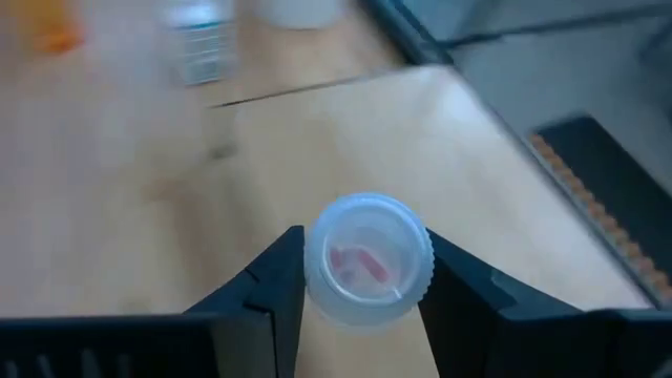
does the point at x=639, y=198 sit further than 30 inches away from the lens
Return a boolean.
True
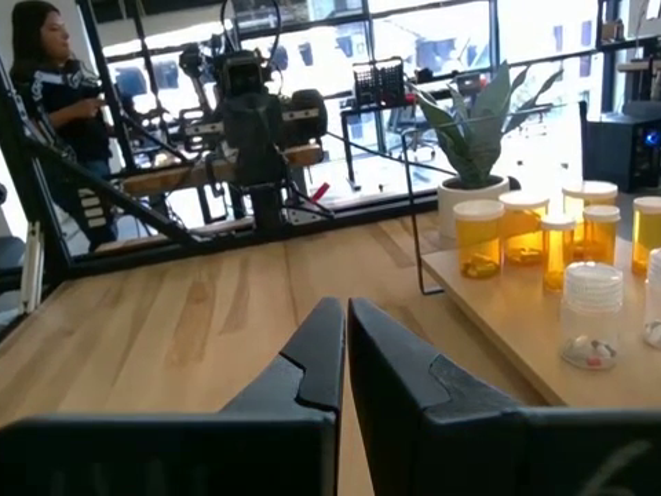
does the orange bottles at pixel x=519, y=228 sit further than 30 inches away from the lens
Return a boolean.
False
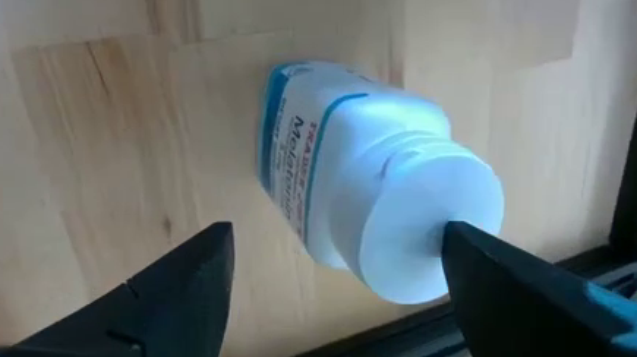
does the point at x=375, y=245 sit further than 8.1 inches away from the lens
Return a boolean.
False
